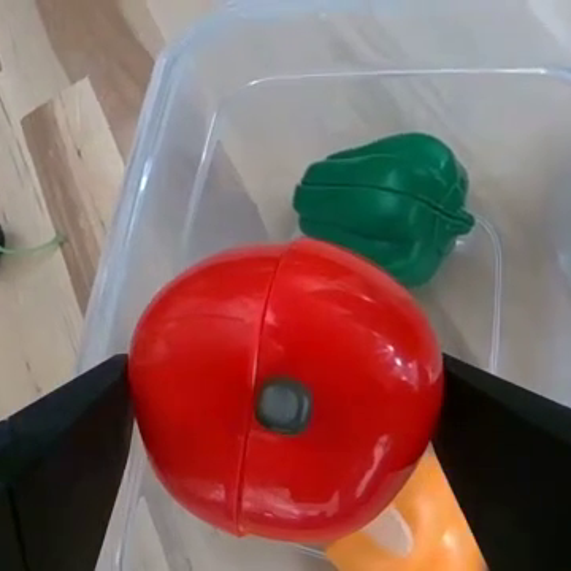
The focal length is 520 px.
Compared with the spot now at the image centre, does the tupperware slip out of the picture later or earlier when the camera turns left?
Later.

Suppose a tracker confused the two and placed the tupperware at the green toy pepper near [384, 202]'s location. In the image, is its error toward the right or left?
Right.

